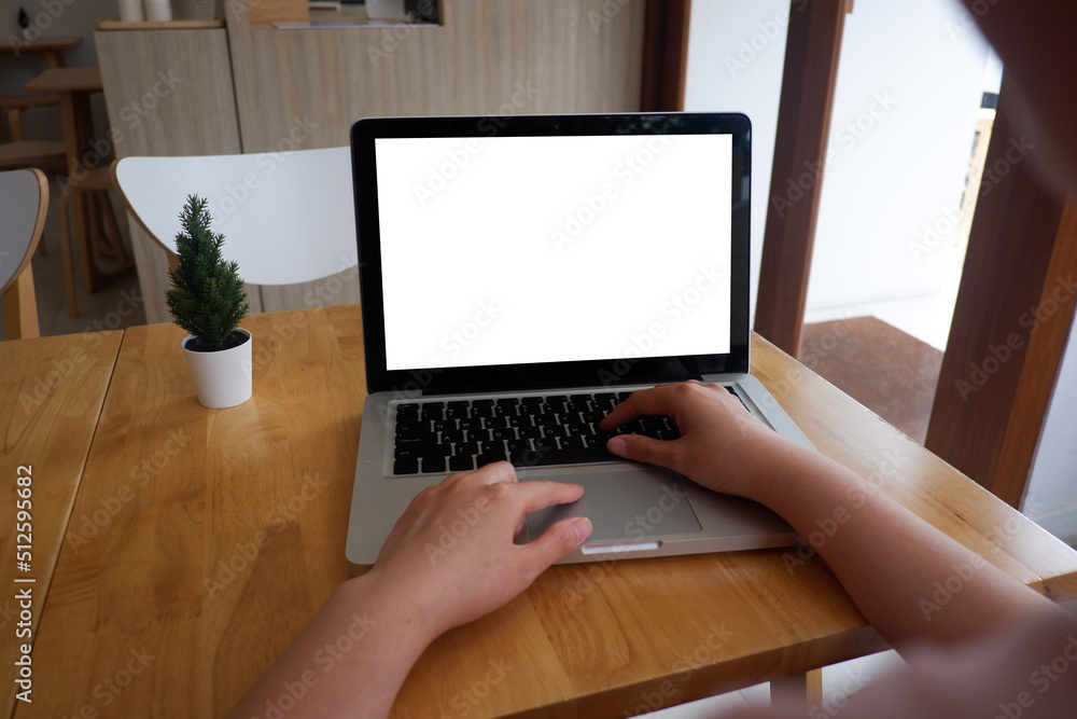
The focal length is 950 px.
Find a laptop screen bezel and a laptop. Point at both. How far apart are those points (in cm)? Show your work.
Laptop screen bezel: at (545, 369), depth ~ 77.6 cm
Laptop: at (554, 314), depth ~ 77.5 cm
Difference in the image plane ~ 4.6 cm
Depth difference = 77.6 - 77.5 = 0.1 cm
Total distance = sqrt(difference in the image plane**2 + depth difference**2) = sqrt(4.6**2 + 0.1**2) = 4.6 cm
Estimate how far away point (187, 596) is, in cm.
57.5
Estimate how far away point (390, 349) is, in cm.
75.7
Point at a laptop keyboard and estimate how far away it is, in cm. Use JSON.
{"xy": [512, 431], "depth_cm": 70.5}
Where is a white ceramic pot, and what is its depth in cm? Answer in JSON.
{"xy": [222, 373], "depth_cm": 77.7}
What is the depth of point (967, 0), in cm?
29.7
